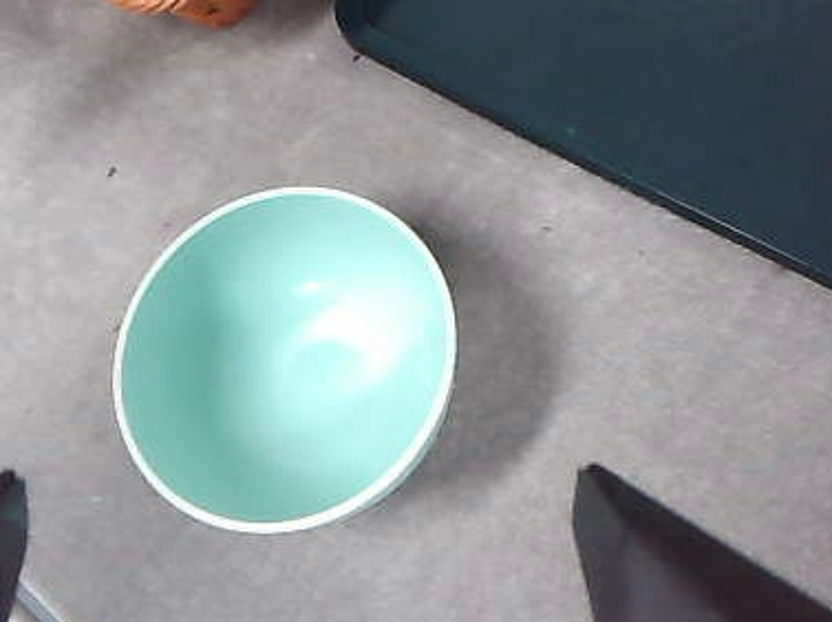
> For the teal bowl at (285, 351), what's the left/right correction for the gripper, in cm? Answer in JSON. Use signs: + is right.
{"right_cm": -0.6}
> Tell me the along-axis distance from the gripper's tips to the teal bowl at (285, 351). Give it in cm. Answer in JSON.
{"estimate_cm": 24.4}
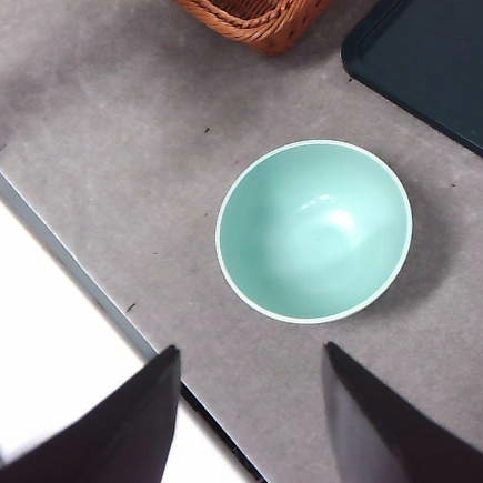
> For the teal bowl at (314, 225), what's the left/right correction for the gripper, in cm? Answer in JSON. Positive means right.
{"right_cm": 4.7}
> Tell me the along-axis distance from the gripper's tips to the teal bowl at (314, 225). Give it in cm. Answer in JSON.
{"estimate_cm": 23.6}
